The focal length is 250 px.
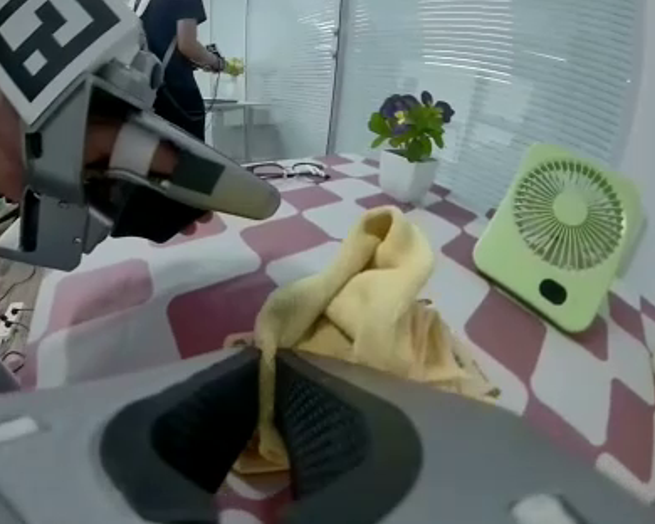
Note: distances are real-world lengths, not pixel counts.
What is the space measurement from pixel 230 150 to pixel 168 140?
1.921 metres

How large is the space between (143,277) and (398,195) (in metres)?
0.335

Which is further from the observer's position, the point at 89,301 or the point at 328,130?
the point at 328,130

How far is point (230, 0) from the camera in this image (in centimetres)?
127.2

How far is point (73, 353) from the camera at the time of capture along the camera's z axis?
0.103 m

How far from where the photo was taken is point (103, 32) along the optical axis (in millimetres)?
46

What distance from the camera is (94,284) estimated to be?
14.4 centimetres

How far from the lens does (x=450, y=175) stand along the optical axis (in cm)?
78.3

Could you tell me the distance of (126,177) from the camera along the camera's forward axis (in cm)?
9.2

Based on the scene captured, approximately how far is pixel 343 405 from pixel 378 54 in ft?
3.585

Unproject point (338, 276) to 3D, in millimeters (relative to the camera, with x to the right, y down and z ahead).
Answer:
(6, 8, 136)

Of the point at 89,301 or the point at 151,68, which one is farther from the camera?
the point at 89,301

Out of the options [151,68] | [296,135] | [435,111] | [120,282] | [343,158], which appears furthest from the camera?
[296,135]

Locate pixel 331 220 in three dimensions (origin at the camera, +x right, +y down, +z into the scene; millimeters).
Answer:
(6, -47, 292)

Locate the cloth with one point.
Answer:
(377, 284)

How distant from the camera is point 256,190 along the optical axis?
0.437 feet

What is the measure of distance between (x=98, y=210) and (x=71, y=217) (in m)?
0.015

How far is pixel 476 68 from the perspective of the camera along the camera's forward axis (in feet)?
1.906
